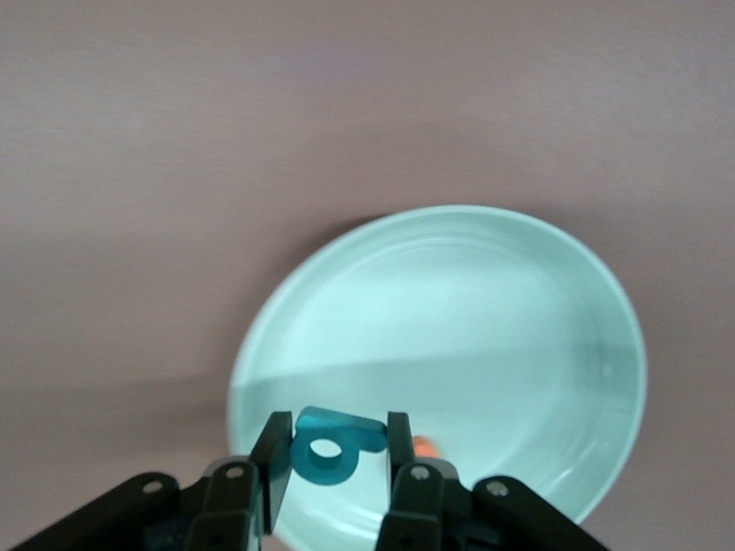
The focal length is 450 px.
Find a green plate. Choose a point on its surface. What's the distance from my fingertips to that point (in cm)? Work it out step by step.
Where the fingertips would meet: pixel (341, 439), depth ≈ 16.4 cm
Green plate: pixel (473, 320), depth ≈ 22.0 cm
Ahead = object depth - fingertip depth = 22.0 - 16.4 = 5.6 cm
Right of the fingertips ≈ 6.2 cm
Down from the fingertips ≈ -3.8 cm
Total distance = √(ahead² + right² + down²) = √(5.6² + 6.2² + (-3.8)²) = 9.2 cm
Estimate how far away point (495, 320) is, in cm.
22.1
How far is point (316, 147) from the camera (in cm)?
20.0
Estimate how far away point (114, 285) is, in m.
0.204
